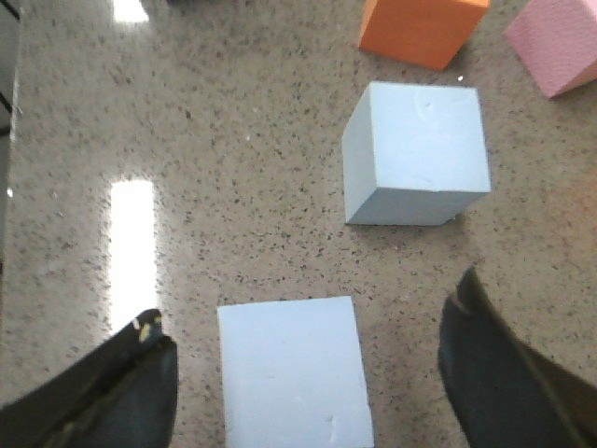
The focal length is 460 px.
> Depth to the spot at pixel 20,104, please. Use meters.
0.264 meters
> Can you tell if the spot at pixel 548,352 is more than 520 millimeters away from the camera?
no
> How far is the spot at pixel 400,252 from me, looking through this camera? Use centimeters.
27.4 centimeters
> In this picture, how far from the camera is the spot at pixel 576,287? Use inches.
11.3 inches
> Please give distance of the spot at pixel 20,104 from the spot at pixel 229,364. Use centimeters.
19.6 centimeters
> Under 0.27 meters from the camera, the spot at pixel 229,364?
yes
